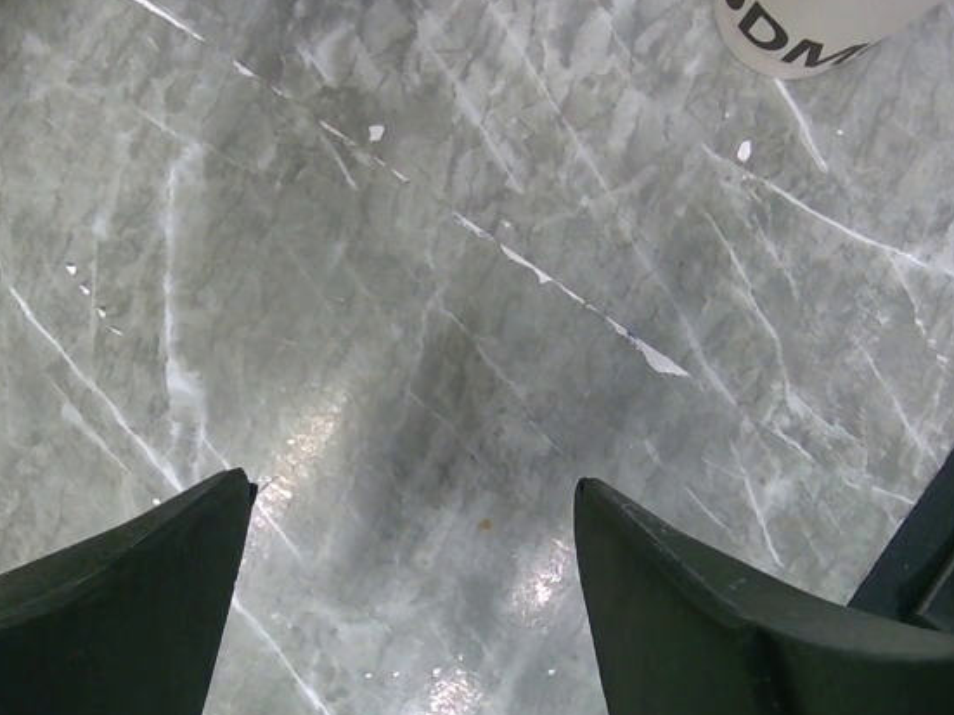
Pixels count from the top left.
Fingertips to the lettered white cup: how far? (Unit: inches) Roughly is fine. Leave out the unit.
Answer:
8
